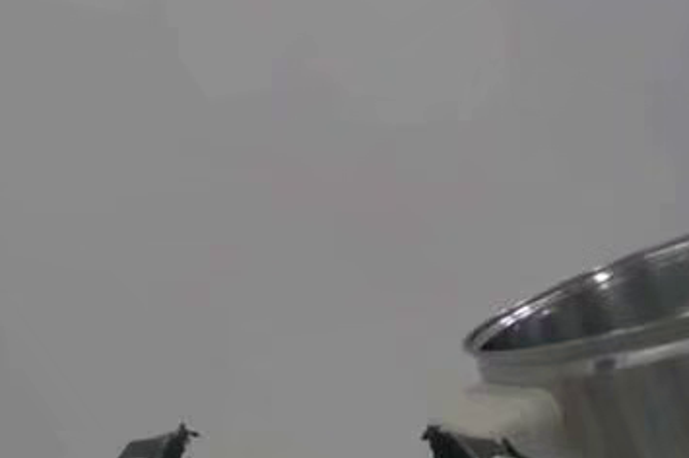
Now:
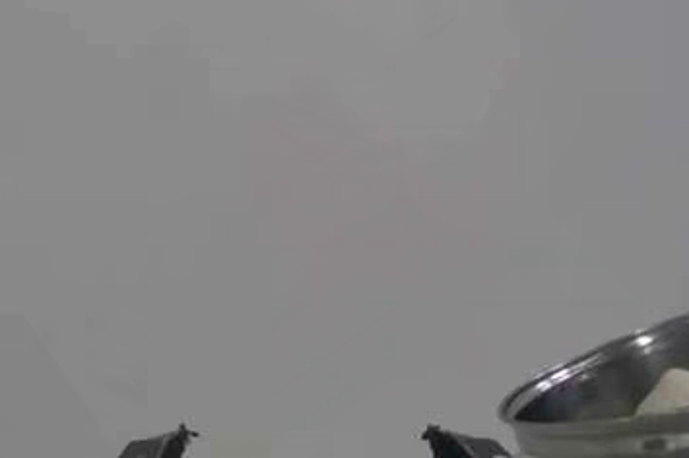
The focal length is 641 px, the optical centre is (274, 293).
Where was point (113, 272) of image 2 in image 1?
[84, 224]
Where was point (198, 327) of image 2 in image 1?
[171, 276]
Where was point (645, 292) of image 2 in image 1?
[604, 234]
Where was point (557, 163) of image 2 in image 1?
[521, 109]
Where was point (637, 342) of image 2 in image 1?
[595, 278]
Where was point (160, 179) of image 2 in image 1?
[128, 129]
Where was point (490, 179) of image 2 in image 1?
[455, 125]
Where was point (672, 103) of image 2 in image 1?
[632, 48]
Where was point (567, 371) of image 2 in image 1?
[529, 307]
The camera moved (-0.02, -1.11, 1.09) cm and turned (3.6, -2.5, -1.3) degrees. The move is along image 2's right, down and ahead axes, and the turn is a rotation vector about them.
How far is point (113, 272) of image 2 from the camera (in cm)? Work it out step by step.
Same point in image 1: (84, 224)
Lens distortion: small
With the camera's turn undone = (84, 224) rotated by (-3.6, 2.5, 1.3) degrees = (116, 261)
Shift in y = 261 − 272 = -11 px
Pixels from centre = 261 − 293 = -32 px
Depth = (focal length × move down − pixels from centre × move ahead) / shift = (641 × (-1.11) − (-32) × 1.09) / (-11) = (-711.51 − (-34.88)) / (-11) = -676.63 / (-11) = 61.5 cm
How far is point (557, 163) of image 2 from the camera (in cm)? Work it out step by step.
Same point in image 1: (521, 109)
Lens distortion: small
With the camera's turn undone = (521, 109) rotated by (-3.6, 2.5, 1.3) degrees = (553, 155)
Shift in y = 155 − 163 = -8 px, too small to triangulate
Depth by eye ≈ 65.8 cm
